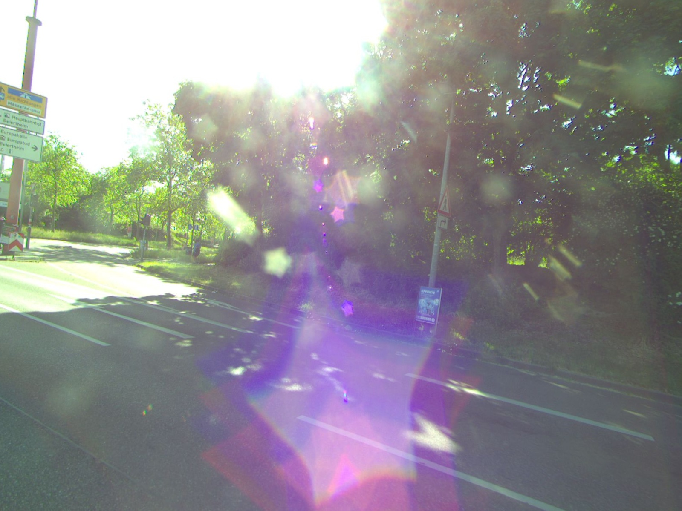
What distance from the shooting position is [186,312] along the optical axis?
9.81m

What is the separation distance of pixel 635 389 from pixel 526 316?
4300mm

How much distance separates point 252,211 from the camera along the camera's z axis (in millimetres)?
19047

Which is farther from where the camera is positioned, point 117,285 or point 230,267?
point 230,267

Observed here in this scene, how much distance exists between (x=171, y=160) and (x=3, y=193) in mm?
16374

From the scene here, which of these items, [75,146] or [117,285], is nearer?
[117,285]

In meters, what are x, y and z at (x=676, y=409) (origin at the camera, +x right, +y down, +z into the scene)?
(5.59, 2.48, 7.17)

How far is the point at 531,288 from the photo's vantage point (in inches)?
554

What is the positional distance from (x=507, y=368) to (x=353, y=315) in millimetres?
4720

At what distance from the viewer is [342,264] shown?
52.5ft

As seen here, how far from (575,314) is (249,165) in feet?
40.1

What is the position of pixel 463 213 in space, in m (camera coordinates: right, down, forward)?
(3.64, -1.18, 12.66)

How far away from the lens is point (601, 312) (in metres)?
12.2

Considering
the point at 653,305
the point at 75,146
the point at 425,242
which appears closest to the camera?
the point at 653,305

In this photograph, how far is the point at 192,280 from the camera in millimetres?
17031

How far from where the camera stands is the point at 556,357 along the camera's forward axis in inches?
373

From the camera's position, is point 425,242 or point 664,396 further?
point 425,242

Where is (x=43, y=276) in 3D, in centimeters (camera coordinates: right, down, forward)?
(-931, 63, 1280)

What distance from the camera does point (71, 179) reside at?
4420 centimetres

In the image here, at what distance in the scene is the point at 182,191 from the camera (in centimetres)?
3897

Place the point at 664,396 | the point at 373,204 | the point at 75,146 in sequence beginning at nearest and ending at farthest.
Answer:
the point at 664,396, the point at 373,204, the point at 75,146

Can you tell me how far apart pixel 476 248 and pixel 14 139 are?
66.9ft

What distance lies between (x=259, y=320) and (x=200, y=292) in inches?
210
